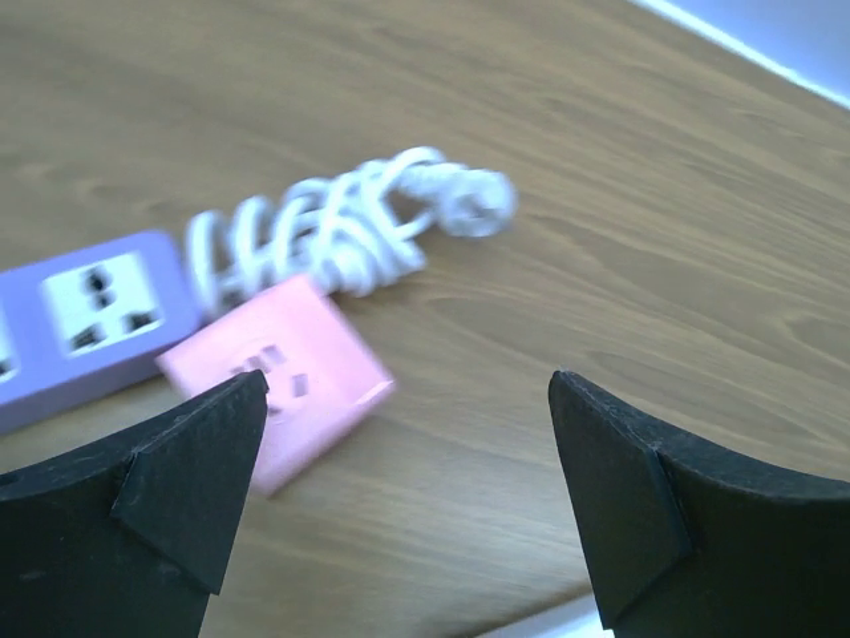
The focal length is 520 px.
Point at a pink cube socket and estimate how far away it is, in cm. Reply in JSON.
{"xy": [286, 386], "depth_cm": 17.9}
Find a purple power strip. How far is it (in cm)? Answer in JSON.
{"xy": [80, 313], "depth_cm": 19.1}
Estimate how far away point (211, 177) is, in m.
0.26
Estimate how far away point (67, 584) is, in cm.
6.9
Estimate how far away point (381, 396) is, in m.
0.19
